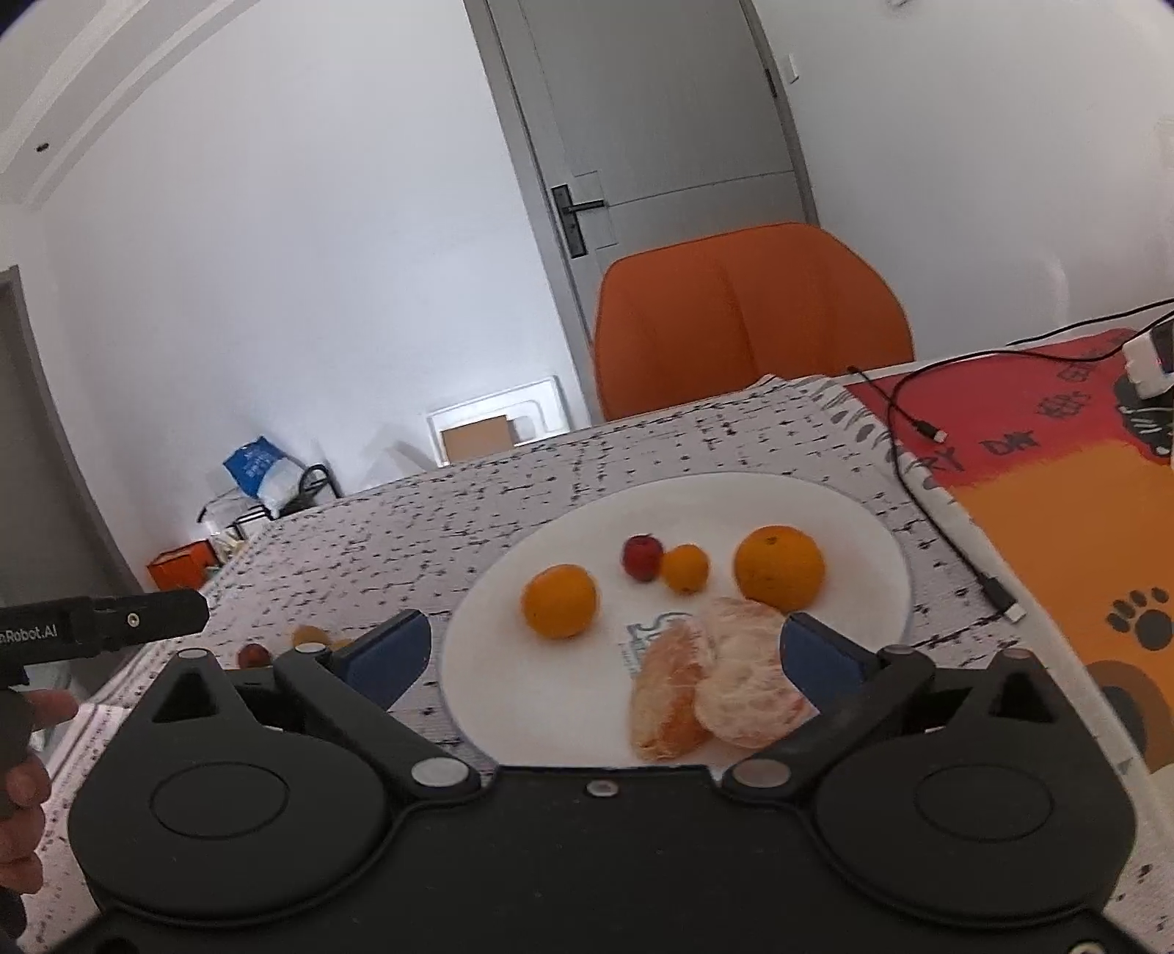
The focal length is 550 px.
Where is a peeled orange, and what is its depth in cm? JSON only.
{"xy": [742, 690], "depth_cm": 17.3}
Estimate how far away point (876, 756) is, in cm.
5.5
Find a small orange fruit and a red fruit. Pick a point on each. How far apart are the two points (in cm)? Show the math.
Small orange fruit: at (684, 567), depth ~ 26.8 cm
Red fruit: at (643, 556), depth ~ 28.9 cm
Offset in the image plane ~ 1.9 cm
Depth offset = 28.9 - 26.8 = 2.1 cm
Distance = sqrt(offset in the image plane**2 + depth offset**2) = sqrt(1.9**2 + 2.1**2) = 2.8 cm
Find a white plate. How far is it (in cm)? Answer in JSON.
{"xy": [866, 529], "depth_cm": 22.7}
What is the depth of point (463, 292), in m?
1.65
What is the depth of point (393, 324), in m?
1.69
